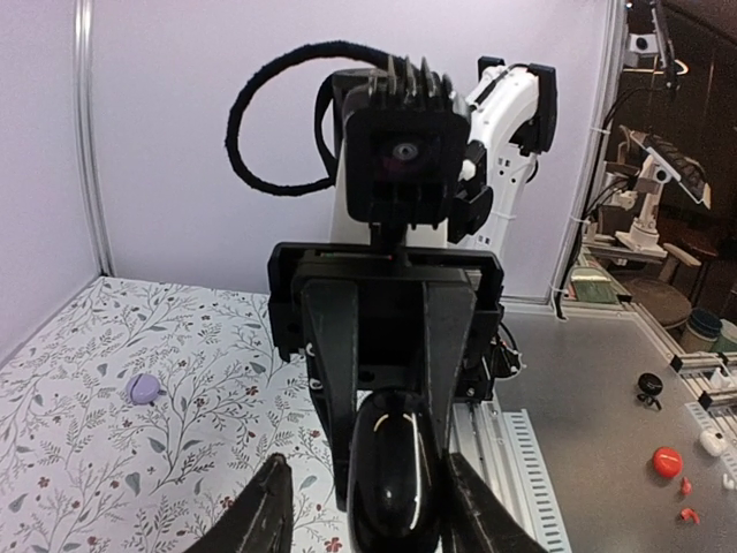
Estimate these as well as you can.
What is the distance between the spot at pixel (493, 439) and the spot at pixel (679, 353), measured point to point? In cm, please. Answer: 53
What is the distance between the spot at pixel (158, 128) and the spot at pixel (261, 161), measured point to point? In cm, please. Answer: 23
What is the distance between the spot at pixel (489, 141) and the spot at pixel (173, 391), measured point to point? In cm, please. Answer: 50
Work out how far the spot at pixel (493, 439) is from the camera's viewpoint. In cm, please. Answer: 46
distance from camera to the spot at pixel (489, 141)? In cm, please. Answer: 32
Quick one: depth of the spot at pixel (173, 391)? In cm, please. Answer: 49
